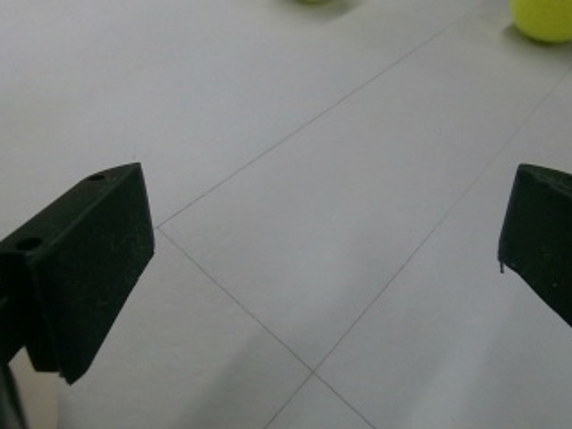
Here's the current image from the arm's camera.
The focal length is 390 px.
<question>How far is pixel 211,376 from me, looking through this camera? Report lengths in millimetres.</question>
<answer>131</answer>
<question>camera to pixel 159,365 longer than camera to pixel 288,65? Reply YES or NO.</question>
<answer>NO.</answer>
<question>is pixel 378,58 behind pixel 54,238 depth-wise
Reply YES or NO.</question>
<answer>YES.</answer>
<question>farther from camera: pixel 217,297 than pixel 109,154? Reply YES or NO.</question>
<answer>NO.</answer>
